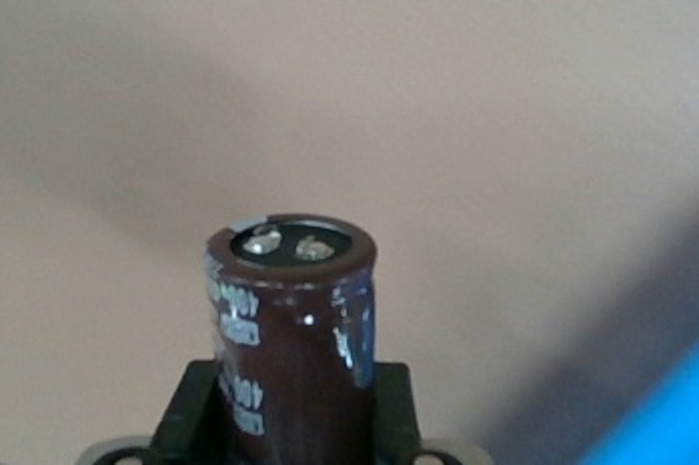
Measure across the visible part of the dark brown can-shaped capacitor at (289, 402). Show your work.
Actual size ≈ 2.6 cm
Edge pixels: (225, 402), (373, 402)
Apparent size = 373 − 225 = 148 px
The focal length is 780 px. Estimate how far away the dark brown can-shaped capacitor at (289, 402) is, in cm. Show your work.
Depth = focal length × actual size ÷ apparent size = 780 × 2.6 ÷ 148 = 13.7 cm
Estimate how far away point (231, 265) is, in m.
0.132
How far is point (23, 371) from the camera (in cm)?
26.5
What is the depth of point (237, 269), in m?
0.131
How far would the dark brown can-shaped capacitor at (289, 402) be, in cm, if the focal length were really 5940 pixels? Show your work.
Depth = focal length × actual size ÷ apparent size = 5940 × 2.6 ÷ 148 = 104.4 cm
